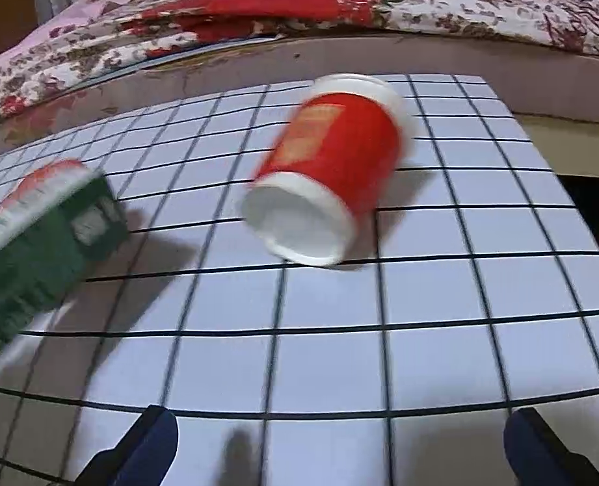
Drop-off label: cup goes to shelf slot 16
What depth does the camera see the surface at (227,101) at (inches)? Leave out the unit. 14.4
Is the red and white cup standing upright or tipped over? The cup is tipped over on its side.
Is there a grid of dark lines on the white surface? Yes, dark lines cross the white surface in a grid.
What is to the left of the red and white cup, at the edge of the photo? A green box-like object is to the left of the cup.
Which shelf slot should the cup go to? The cup should go to shelf slot 16.
